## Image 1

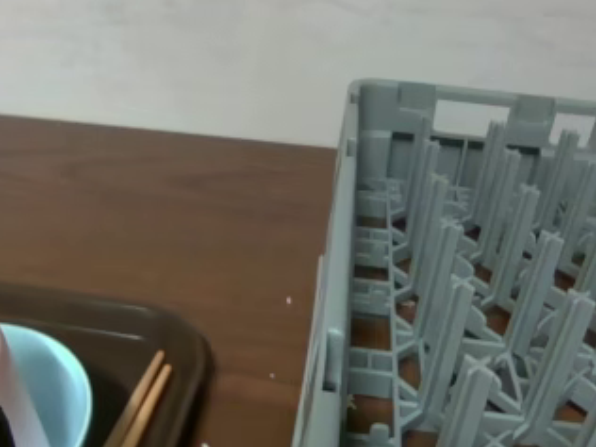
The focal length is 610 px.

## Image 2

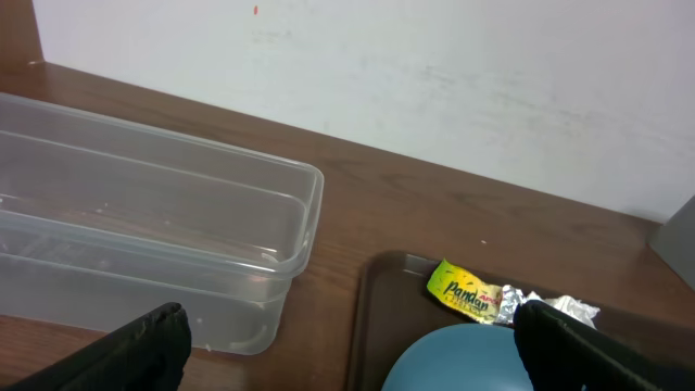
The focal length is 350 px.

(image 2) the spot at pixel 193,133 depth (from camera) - 51 cm
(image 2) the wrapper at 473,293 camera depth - 33 cm
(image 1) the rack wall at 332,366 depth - 19 cm
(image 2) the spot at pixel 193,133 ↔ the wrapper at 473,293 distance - 43 cm
